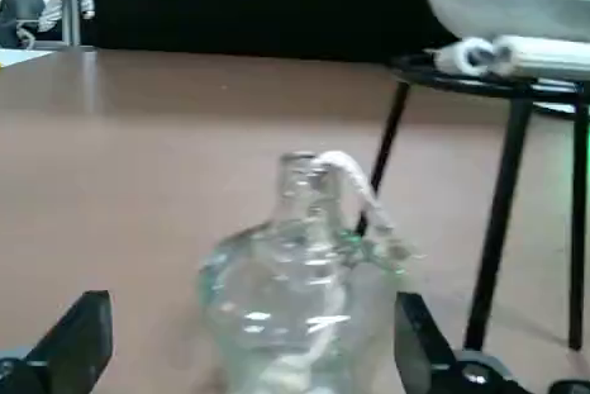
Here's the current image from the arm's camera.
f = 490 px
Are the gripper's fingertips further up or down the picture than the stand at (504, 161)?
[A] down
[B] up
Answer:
A
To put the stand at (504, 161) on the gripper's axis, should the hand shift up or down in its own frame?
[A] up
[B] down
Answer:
A
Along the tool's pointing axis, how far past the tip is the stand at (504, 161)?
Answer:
0.006 meters
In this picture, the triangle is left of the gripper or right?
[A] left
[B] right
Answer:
B
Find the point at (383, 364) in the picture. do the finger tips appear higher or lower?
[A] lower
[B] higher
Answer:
B
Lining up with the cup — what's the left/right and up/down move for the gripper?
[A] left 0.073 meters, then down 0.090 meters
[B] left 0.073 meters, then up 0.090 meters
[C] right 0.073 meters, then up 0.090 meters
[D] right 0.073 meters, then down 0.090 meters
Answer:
C
